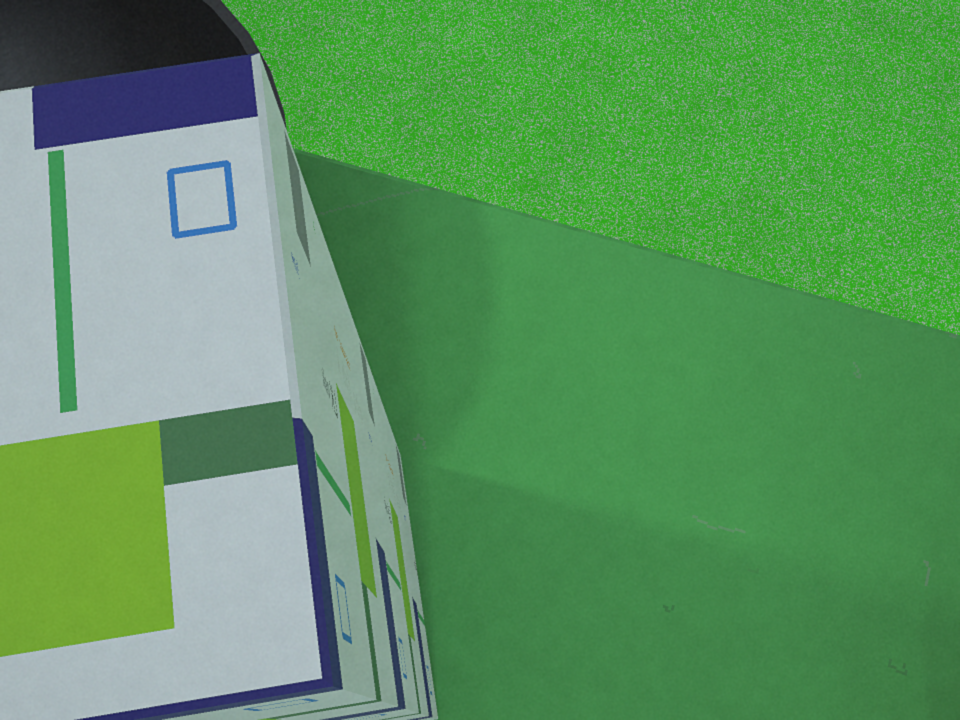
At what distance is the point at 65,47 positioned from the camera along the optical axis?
0.314 meters

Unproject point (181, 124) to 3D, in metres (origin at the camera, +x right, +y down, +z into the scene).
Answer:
(-0.031, -0.025, 0.120)

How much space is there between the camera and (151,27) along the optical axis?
30.5 cm

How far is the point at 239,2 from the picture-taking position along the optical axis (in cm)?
129.0

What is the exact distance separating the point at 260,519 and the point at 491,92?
118.2 cm

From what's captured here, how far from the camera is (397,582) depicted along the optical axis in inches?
8.28

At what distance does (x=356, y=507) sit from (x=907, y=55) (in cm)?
125.3

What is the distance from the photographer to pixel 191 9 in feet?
0.954

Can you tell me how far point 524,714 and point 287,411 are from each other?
0.624 feet

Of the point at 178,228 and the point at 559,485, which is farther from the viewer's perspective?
the point at 559,485

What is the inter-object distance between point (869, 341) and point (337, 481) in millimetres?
213

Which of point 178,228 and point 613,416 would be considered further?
point 613,416

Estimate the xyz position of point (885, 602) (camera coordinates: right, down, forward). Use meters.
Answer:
(0.101, 0.060, 0.287)

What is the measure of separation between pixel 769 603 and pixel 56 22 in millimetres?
241

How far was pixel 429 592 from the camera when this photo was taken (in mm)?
289

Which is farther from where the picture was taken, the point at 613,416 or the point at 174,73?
the point at 613,416

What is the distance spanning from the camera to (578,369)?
0.307m

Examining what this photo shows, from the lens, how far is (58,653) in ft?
0.340

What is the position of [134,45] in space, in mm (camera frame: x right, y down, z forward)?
(-93, -85, 310)

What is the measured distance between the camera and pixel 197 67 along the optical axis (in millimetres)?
122

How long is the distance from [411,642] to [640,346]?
4.64 inches
